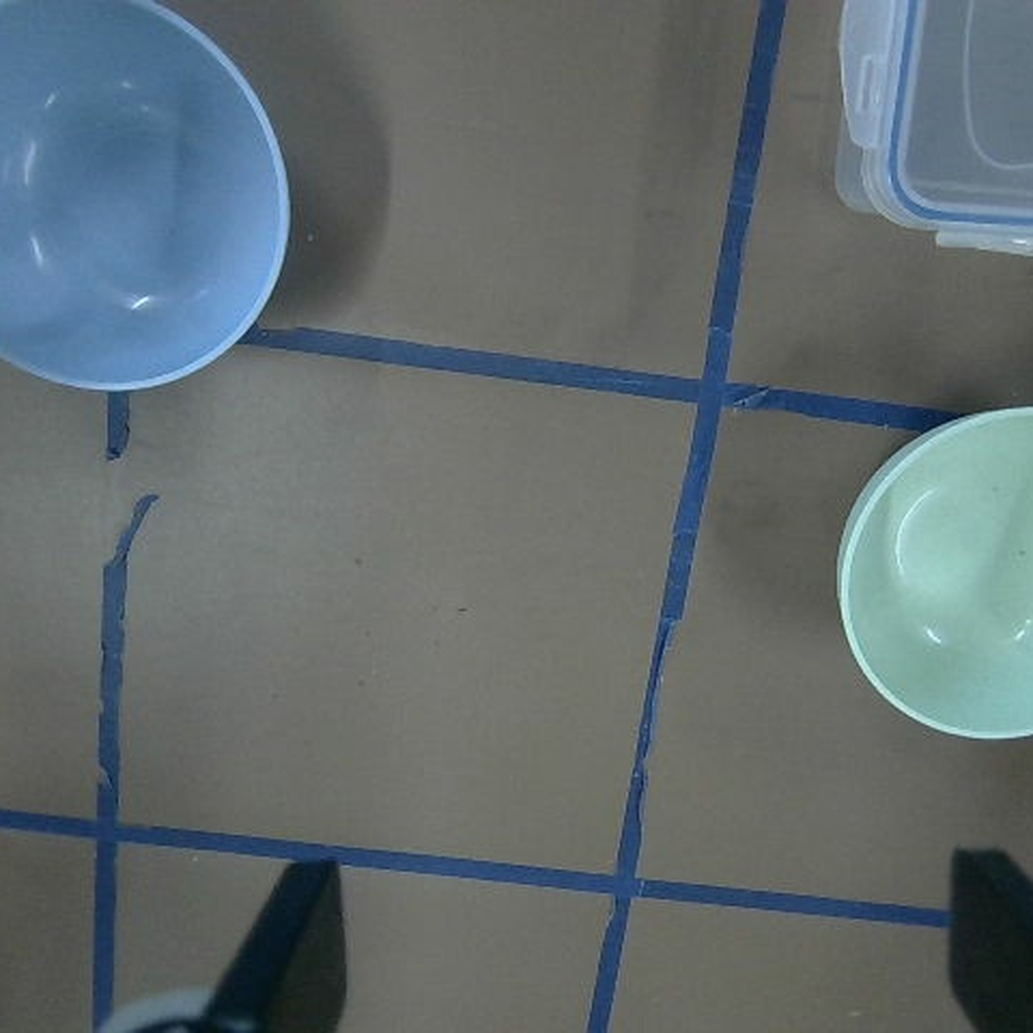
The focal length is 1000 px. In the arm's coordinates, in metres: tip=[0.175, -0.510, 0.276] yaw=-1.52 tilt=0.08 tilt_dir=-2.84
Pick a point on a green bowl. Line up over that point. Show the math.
Green bowl: at (1014, 549)
Where the gripper would land: (582, 529)
Gap right in the image ≈ 0.190 m
Gap up in the image ≈ -0.013 m
Image right, in the arm's axes = (cos(yaw), sin(yaw)) = (cos(-1.52), sin(-1.52)) = (0.051, -0.999)
Image up, in the arm's axes = (-sin(yaw), cos(yaw)) = (0.999, 0.051)
Move = gap right × image right + gap up × image up = 0.190 × (0.051, -0.999) + (-0.013) × (0.999, 0.051) = (-0.003, -0.190) m
Target = tip + move = (0.175, -0.510) + (-0.003, -0.190) = (0.172, -0.700) m
Length of the move = √((-0.003)² + (-0.190)²) = 0.190 m
Already lined up (within 0.02 m)? 0.190 ≥ 0.02, so no
